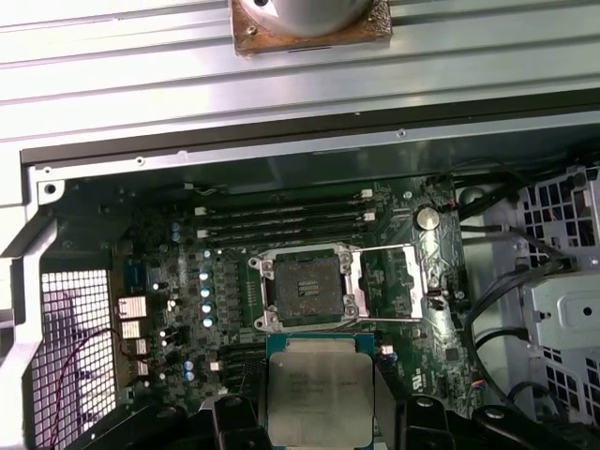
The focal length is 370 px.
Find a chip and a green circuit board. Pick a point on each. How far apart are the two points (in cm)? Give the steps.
Chip: pixel (309, 291), depth: about 33.3 cm
Green circuit board: pixel (178, 250), depth: about 34.0 cm
Gap in the image plane: about 12.5 cm
Depth gap = 34.0 - 33.3 = 0.7 cm
Total distance = sqrt(gap in the image plane^2 + depth gap^2) = sqrt(12.5^2 + 0.7^2) = 12.5 cm
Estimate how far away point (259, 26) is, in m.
0.363
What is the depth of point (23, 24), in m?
0.367
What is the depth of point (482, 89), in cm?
35.9
